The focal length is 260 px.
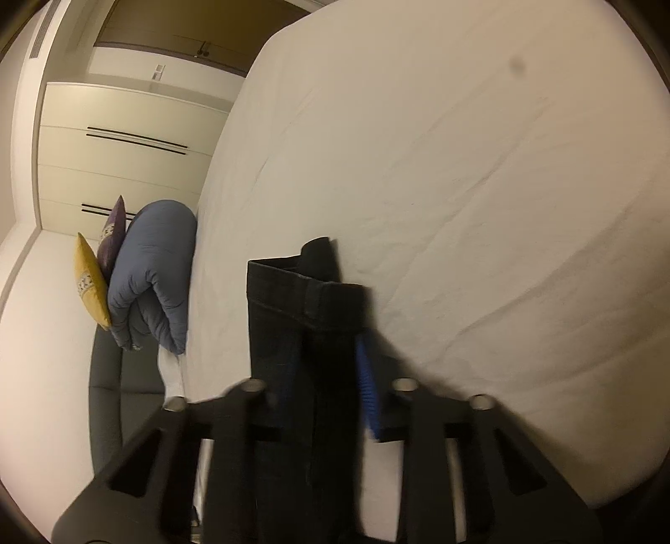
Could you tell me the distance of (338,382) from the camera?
0.110 metres

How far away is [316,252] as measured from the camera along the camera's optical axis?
0.461 ft

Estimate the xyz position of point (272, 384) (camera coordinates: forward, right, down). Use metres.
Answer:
(0.080, -0.019, 0.035)

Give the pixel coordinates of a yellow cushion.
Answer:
(90, 285)

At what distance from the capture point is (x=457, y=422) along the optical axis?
61 mm

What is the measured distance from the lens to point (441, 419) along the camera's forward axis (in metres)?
0.061

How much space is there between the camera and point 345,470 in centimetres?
10.0

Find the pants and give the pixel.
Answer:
(292, 293)

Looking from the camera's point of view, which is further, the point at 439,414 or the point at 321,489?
the point at 321,489

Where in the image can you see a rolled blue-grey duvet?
(154, 272)

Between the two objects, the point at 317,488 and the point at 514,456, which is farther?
the point at 317,488

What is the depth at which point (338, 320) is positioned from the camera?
11.2 centimetres

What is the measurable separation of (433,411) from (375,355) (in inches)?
1.50

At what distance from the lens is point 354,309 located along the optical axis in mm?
115

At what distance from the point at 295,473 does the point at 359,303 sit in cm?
8.5

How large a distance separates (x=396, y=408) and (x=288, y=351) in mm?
48

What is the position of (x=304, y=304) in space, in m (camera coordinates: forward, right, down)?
(0.116, -0.012, 0.012)

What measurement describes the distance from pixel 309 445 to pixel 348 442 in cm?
1.8

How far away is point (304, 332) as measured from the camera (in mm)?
115
